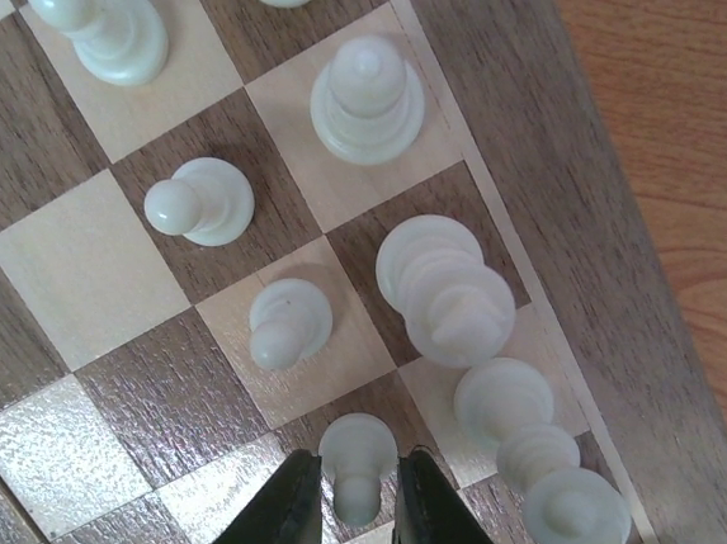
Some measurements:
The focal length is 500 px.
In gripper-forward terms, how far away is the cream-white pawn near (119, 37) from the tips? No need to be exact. 0.02m
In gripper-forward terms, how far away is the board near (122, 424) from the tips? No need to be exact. 0.01m
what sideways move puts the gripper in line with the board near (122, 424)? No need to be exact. Left 0.05m
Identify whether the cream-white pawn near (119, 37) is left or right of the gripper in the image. Left
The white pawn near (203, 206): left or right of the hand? Left
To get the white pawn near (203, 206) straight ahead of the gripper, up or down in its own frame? Up
